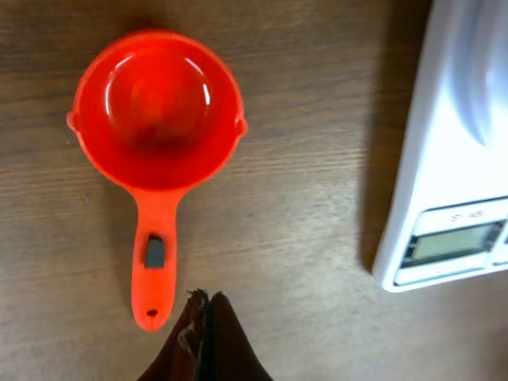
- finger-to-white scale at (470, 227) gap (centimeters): 17
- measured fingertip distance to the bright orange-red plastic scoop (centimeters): 8
